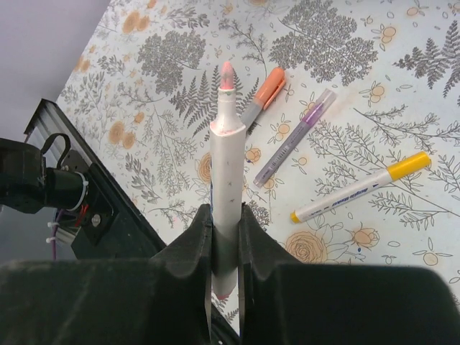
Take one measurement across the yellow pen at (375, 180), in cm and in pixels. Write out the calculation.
Physical size ≈ 12.3 cm
Edges: (290, 218), (429, 157)
Size in the image = √((429 − 290)² + (218 − 157)²) = 152 px
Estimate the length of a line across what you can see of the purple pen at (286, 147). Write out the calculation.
Physical size ≈ 11.8 cm
Edges: (257, 185), (332, 91)
Size in the image = √((332 − 257)² + (185 − 91)²) = 120 px
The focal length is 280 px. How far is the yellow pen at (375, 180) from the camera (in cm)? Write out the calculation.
Depth = focal length × physical size / size in the image = 280 × 12.3 / 152 = 22.7 cm
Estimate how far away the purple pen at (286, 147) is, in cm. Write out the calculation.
Depth = focal length × physical size / size in the image = 280 × 11.8 / 120 = 27.5 cm
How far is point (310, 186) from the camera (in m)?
0.273
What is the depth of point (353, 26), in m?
0.285
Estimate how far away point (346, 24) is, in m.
0.290
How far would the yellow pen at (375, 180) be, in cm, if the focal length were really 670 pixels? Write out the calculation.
Depth = focal length × physical size / size in the image = 670 × 12.3 / 152 = 54.2 cm
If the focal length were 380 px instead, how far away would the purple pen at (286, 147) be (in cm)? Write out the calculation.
Depth = focal length × physical size / size in the image = 380 × 11.8 / 120 = 37.4 cm
